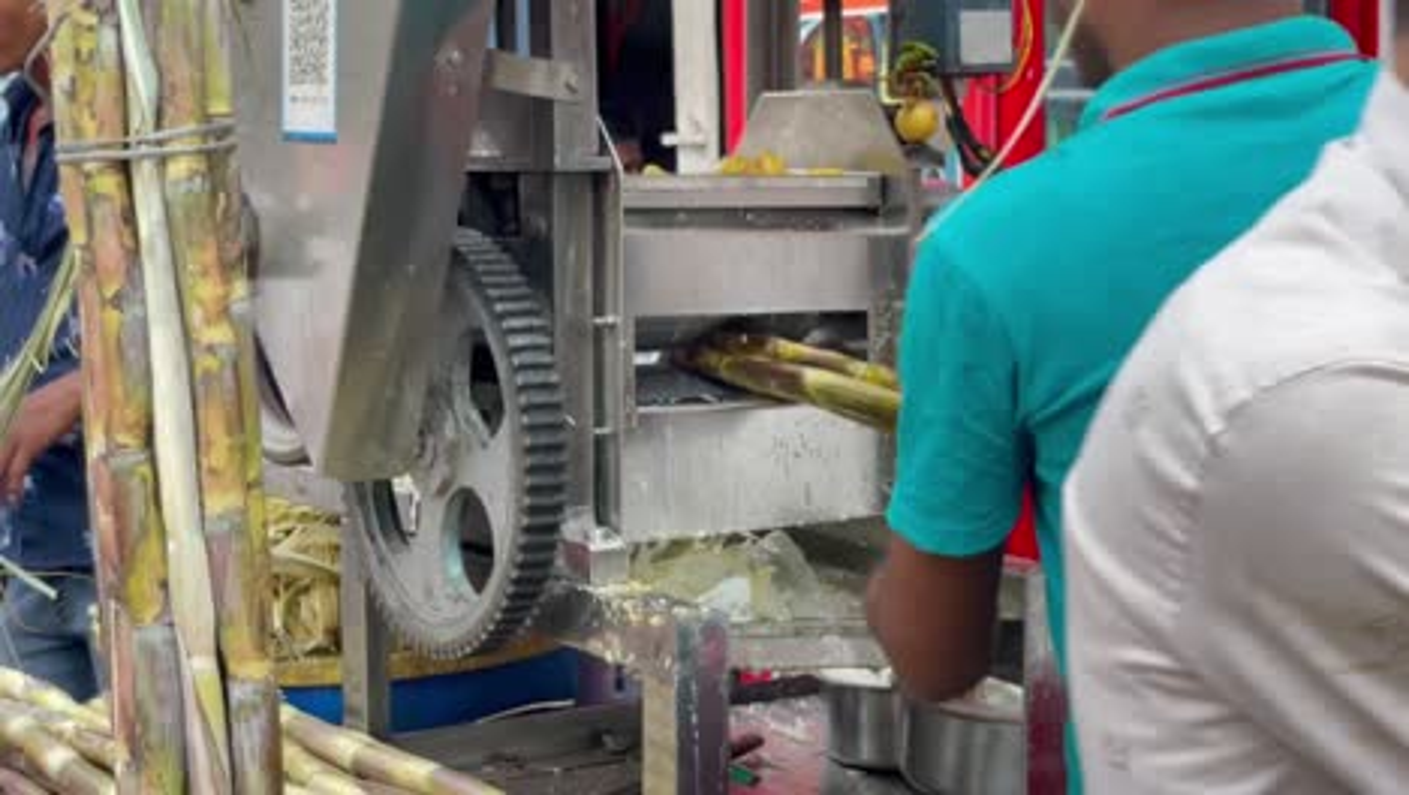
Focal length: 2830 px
Operator: What's the z-distance of the metal bracket @ (x=534, y=76) from the camera?
[a] 142 centimeters
[b] 248 centimeters
Robot: [b]
Operator: Give me the direct distance from the metal bracket @ (x=534, y=76) to the bundle of sugarcane @ (x=799, y=374).
[a] 36 centimeters
[b] 133 centimeters
[c] 69 centimeters
[d] 255 centimeters
Robot: [a]
Operator: How far is the metal pole @ (x=362, y=648) from the black gear wheel @ (x=474, y=474)?
[a] 32 centimeters
[b] 134 centimeters
[c] 65 centimeters
Robot: [a]
Operator: depth from camera for point (x=121, y=537)
[a] 292 centimeters
[b] 201 centimeters
Robot: [b]
Operator: What is the Euclidean distance between point (x=1281, y=664) and point (x=1332, y=507)?
[a] 14 centimeters
[b] 9 centimeters
Robot: [b]
Operator: What's the distance from my viewpoint to the bundle of sugarcane @ (x=799, y=374)?
[a] 256 centimeters
[b] 135 centimeters
[c] 486 centimeters
[d] 923 centimeters
Robot: [a]
Operator: Taking depth into account, what's the distance between point (x=121, y=537) and point (x=660, y=299)?
[a] 37 centimeters
[b] 69 centimeters
Robot: [b]
